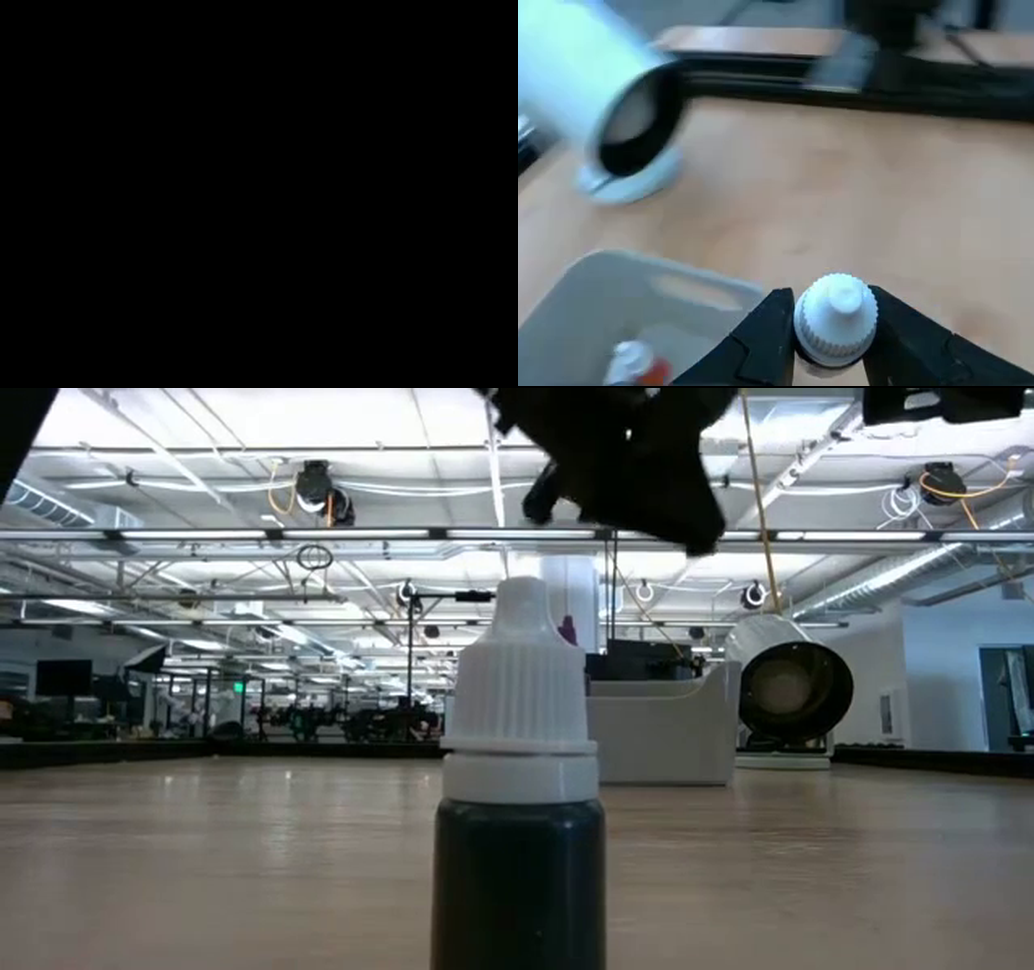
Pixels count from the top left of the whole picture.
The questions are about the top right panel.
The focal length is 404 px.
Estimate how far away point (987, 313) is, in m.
0.247
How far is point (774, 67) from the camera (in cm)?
44.0
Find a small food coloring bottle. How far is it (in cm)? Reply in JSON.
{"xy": [834, 319], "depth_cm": 7.3}
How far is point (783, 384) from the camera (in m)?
0.077
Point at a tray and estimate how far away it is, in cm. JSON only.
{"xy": [596, 310], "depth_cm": 24.5}
